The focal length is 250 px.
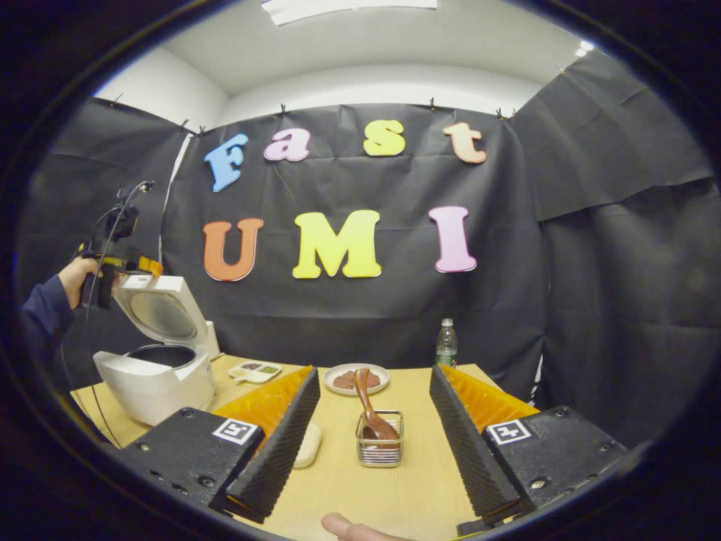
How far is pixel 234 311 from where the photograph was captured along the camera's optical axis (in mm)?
896

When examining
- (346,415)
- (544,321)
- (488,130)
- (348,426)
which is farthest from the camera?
(488,130)

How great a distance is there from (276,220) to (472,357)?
40.36 inches

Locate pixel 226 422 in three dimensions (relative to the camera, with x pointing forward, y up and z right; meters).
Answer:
(0.064, -0.066, -0.054)

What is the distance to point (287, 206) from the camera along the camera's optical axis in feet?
3.10

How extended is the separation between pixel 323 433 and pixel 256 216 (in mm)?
927

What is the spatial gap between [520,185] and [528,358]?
85.9 cm

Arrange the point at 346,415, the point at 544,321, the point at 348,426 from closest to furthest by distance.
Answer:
the point at 348,426 < the point at 346,415 < the point at 544,321

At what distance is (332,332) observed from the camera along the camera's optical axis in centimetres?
87.2

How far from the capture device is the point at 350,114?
0.93m

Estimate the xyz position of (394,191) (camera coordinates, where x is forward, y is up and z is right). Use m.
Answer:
(0.915, 0.363, 0.135)

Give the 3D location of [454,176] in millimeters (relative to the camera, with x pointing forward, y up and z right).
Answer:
(877, 450, 385)

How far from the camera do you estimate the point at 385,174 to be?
916 millimetres

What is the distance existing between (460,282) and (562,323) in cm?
47.9

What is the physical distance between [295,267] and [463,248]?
0.65 metres

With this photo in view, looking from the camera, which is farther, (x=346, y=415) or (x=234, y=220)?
(x=234, y=220)

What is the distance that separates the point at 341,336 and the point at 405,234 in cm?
50.5

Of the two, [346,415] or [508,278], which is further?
[508,278]

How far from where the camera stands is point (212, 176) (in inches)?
37.04

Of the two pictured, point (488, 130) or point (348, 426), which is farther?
point (488, 130)

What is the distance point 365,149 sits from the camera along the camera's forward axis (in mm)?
921

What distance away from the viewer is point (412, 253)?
0.88m

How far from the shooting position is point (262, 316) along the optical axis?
0.89 m
